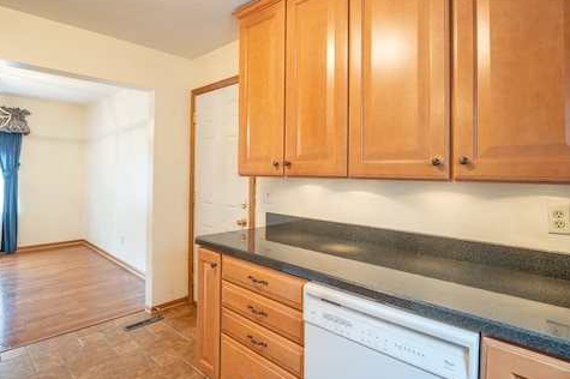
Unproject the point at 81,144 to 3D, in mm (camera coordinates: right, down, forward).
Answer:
(-3678, -817, 5450)

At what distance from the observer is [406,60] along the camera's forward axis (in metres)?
1.36

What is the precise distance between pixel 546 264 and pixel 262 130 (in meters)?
1.50

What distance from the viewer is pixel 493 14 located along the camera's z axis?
3.76 feet

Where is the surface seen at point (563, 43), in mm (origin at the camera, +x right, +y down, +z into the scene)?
(892, -472, 1032)

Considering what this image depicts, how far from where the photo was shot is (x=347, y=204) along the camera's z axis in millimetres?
1963

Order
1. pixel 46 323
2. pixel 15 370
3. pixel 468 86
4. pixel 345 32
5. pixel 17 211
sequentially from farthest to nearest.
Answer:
pixel 17 211 > pixel 46 323 > pixel 15 370 > pixel 345 32 > pixel 468 86

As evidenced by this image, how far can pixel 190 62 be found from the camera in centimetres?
310

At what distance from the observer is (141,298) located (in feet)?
11.0

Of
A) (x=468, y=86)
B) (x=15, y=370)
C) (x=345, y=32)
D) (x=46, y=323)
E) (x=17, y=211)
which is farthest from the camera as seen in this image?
(x=17, y=211)

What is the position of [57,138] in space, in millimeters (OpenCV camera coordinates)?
(-3902, -878, 5148)

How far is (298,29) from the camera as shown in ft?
5.69

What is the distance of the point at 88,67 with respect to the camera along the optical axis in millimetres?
2416

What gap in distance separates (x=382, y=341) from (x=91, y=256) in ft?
16.5

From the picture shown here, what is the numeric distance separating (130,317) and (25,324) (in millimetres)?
848

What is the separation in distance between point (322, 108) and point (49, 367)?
2.47 m

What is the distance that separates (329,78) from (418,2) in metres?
0.49

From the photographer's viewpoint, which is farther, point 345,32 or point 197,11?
point 197,11

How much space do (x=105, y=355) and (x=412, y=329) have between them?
224 centimetres

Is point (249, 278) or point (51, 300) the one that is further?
point (51, 300)

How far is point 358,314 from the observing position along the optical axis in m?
1.22

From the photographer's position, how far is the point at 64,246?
527 cm

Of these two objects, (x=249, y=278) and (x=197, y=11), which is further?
(x=197, y=11)
